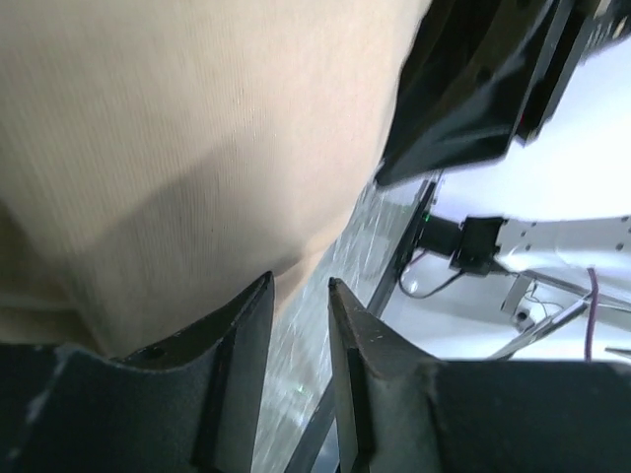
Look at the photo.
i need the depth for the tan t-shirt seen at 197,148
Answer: About 0.102 meters.
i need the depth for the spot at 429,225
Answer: About 0.612 meters.
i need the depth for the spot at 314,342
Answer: About 0.288 meters.
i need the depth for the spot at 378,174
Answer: About 0.222 meters.
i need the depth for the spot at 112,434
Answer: About 0.041 meters.
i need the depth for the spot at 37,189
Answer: About 0.068 meters.
